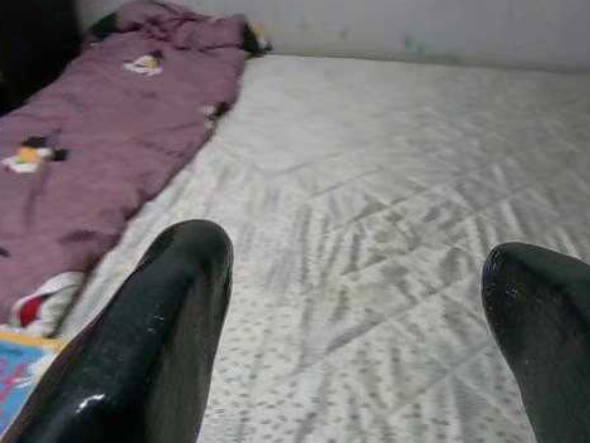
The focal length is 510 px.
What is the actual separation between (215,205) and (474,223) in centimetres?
40.7

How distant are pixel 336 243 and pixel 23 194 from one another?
48.8 centimetres

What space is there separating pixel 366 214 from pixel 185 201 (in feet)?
0.953

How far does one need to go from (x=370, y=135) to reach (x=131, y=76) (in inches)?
22.79

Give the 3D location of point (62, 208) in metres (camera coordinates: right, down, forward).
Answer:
(-0.342, -0.019, 0.776)

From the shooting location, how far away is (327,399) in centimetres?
51.7

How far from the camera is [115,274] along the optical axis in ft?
2.274

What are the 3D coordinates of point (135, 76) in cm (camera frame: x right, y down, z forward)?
(-36.7, -33.5, 120.4)

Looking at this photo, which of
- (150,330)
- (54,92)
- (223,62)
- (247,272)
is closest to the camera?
(150,330)

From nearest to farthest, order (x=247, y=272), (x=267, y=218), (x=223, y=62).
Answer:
(x=247, y=272), (x=267, y=218), (x=223, y=62)

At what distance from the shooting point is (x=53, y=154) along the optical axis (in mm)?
925

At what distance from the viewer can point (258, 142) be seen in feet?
3.305

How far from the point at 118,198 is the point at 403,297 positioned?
454mm

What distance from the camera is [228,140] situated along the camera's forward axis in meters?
1.019

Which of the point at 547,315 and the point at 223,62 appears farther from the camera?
the point at 223,62

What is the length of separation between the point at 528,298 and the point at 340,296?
56.7cm

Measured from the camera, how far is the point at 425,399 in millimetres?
511

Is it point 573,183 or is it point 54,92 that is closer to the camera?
point 573,183

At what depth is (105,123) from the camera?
3.375 ft

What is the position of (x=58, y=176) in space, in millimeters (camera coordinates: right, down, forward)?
(-385, -73, 859)

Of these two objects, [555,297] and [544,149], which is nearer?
[555,297]

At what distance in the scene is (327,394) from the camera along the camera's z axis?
20.53 inches

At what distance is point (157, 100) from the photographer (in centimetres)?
112.2
